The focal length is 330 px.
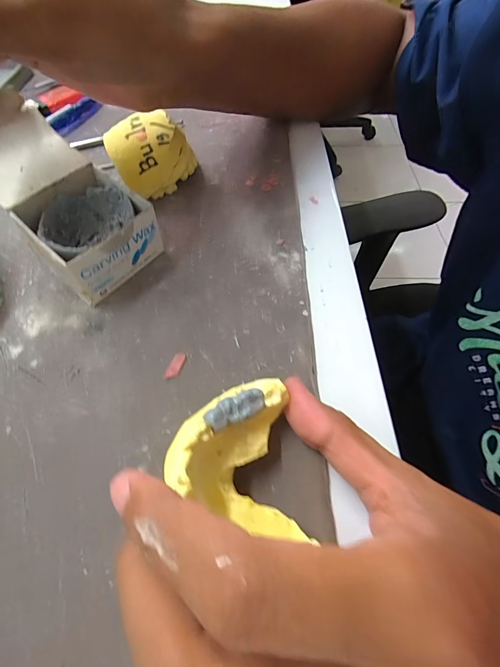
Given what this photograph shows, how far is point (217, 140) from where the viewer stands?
248 mm

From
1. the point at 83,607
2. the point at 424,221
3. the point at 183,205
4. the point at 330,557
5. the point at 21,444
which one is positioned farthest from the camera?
the point at 424,221

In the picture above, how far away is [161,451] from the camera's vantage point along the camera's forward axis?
0.141 meters

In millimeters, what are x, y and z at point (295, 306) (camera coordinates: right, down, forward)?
(24, -15, 180)

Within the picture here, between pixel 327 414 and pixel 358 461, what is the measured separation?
0.019 m

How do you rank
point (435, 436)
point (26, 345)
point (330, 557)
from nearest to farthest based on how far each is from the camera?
point (330, 557) < point (26, 345) < point (435, 436)

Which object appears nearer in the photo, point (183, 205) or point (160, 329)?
point (160, 329)

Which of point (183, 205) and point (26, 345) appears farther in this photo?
point (183, 205)

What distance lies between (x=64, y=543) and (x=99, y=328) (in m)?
0.092

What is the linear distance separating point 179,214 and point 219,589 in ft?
0.637

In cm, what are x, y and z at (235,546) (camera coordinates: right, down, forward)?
(-0.3, 4.3, 7.1)

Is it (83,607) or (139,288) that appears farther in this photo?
(139,288)

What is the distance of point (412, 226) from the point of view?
0.482 meters

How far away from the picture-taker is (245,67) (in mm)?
177

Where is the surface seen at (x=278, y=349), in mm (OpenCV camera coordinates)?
(13, 7, 168)

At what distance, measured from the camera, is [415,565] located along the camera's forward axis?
0.078 metres

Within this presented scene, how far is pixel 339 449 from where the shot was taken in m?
0.130

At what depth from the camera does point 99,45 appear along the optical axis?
11.3cm

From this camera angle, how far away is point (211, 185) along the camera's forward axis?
0.221 metres

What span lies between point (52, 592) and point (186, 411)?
76 mm

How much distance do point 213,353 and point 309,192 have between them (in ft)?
0.452

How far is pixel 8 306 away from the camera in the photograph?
168 mm

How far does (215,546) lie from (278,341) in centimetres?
10.9
